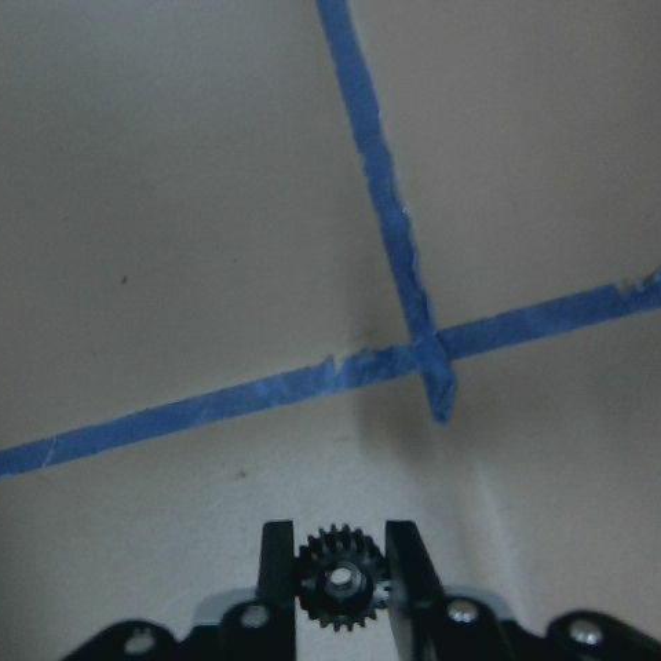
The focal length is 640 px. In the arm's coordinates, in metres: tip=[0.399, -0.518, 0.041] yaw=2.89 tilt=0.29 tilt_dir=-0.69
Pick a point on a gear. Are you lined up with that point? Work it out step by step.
Gear: at (342, 568)
Where the gripper would land: (340, 565)
Gap right in the picture ≈ 0.002 m
Gap up in the picture ≈ 0.001 m
Picture right, in the arm's axes = (cos(yaw), sin(yaw)) = (cos(2.89), sin(2.89)) = (-0.969, 0.249)
Picture up, in the arm's axes = (-sin(yaw), cos(yaw)) = (-0.249, -0.969)
Move = gap right × picture right + gap up × picture up = 0.002 × (-0.969, 0.249) + 0.001 × (-0.249, -0.969) = (-0.002, 0.000) m
Target = tip + move = (0.399, -0.518) + (-0.002, 0.000) = (0.397, -0.518) m
Length of the move = √((-0.002)² + 0.000²) = 0.002 m
Lined up (within 0.02 m)? 0.002 < 0.02, so yes
